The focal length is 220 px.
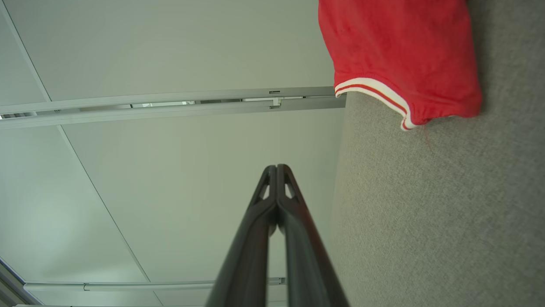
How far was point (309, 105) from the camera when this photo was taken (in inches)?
23.35

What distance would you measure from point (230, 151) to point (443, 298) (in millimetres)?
562

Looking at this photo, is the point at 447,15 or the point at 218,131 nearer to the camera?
the point at 447,15

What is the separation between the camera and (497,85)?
0.356 ft

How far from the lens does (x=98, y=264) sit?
33.15 inches

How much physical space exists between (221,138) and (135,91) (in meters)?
0.251

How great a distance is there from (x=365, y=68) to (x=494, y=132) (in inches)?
4.65

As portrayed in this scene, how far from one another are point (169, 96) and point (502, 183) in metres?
0.618

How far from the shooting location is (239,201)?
28.90 inches

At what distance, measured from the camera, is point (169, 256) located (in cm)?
83.0

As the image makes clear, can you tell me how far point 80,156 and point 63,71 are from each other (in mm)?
248

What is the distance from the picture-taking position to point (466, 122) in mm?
128

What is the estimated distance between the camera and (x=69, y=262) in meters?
0.830

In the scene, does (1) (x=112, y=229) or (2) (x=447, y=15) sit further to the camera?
(1) (x=112, y=229)

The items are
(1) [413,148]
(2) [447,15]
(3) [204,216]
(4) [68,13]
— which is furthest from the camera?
(3) [204,216]

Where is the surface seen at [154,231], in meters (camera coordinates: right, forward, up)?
(-0.428, 0.769, -0.284)

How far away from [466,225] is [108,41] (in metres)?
0.705

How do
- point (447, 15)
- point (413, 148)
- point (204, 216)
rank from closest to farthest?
point (447, 15), point (413, 148), point (204, 216)

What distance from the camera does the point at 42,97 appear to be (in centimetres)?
53.7

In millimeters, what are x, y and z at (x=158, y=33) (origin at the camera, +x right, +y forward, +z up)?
(-270, 496, 284)

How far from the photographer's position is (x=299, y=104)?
591mm

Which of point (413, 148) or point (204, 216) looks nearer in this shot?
point (413, 148)

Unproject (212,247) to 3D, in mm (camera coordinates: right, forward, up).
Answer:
(-232, 827, -364)
